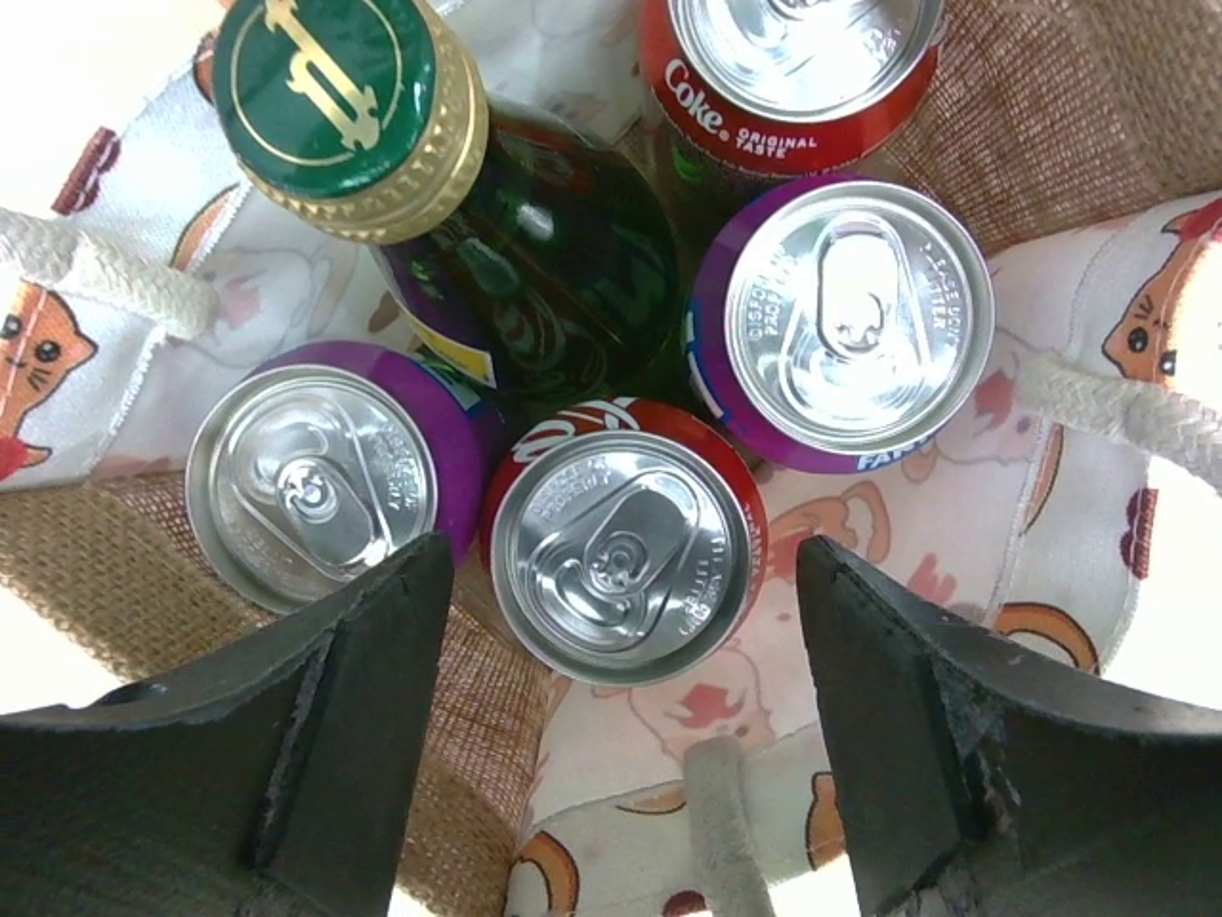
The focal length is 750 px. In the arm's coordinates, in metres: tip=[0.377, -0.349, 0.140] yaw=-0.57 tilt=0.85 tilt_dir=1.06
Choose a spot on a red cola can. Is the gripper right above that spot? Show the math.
Red cola can: at (621, 530)
Spot straight below the gripper: (626, 554)
Error right in the image ≈ 0.000 m
Error up in the image ≈ 0.004 m
Image right, in the arm's axes = (cos(yaw), sin(yaw)) = (cos(-0.57), sin(-0.57)) = (0.842, -0.540)
Image up, in the arm's axes = (-sin(yaw), cos(yaw)) = (0.540, 0.842)
Move = error right × image right + error up × image up = 0.000 × (0.842, -0.540) + 0.004 × (0.540, 0.842) = (0.002, 0.003) m
New position = tip + move = (0.377, -0.349) + (0.002, 0.003) = (0.379, -0.346) m
Length of the move = √(0.002² + 0.003²) = 0.004 m
Lined up (within 0.02 m)? 0.004 < 0.02, so yes
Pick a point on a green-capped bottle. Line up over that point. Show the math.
Green-capped bottle: at (524, 247)
Spot straight below the gripper: (626, 554)
Error right in the image ≈ -0.017 m
Error up in the image ≈ 0.058 m
Image right, in the arm's axes = (cos(yaw), sin(yaw)) = (cos(-0.57), sin(-0.57)) = (0.842, -0.540)
Image up, in the arm's axes = (-sin(yaw), cos(yaw)) = (0.540, 0.842)
Move = error right × image right + error up × image up = -0.017 × (0.842, -0.540) + 0.058 × (0.540, 0.842) = (0.017, 0.058) m
New position = tip + move = (0.377, -0.349) + (0.017, 0.058) = (0.394, -0.291) m
Length of the move = √(0.017² + 0.058²) = 0.060 m
Already lined up (within 0.02 m)? 0.060 ≥ 0.02, so no
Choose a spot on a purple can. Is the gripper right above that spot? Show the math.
Purple can: at (837, 329)
Spot straight below the gripper: (626, 554)
Error right in the image ≈ 0.042 m
Error up in the image ≈ 0.045 m
Image right, in the arm's axes = (cos(yaw), sin(yaw)) = (cos(-0.57), sin(-0.57)) = (0.842, -0.540)
Image up, in the arm's axes = (-sin(yaw), cos(yaw)) = (0.540, 0.842)
Move = error right × image right + error up × image up = 0.042 × (0.842, -0.540) + 0.045 × (0.540, 0.842) = (0.060, 0.015) m
New position = tip + move = (0.377, -0.349) + (0.060, 0.015) = (0.437, -0.334) m
Length of the move = √(0.060² + 0.015²) = 0.062 m
Lined up (within 0.02 m)? 0.062 ≥ 0.02, so no
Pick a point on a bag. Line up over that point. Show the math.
Bag: at (1072, 77)
Spot straight below the gripper: (626, 554)
Error right in the image ≈ 0.088 m
Error up in the image ≈ 0.093 m
Image right, in the arm's axes = (cos(yaw), sin(yaw)) = (cos(-0.57), sin(-0.57)) = (0.842, -0.540)
Image up, in the arm's axes = (-sin(yaw), cos(yaw)) = (0.540, 0.842)
Move = error right × image right + error up × image up = 0.088 × (0.842, -0.540) + 0.093 × (0.540, 0.842) = (0.124, 0.031) m
New position = tip + move = (0.377, -0.349) + (0.124, 0.031) = (0.501, -0.318) m
Length of the move = √(0.124² + 0.031²) = 0.128 m
Already lined up (within 0.02 m)? 0.128 ≥ 0.02, so no
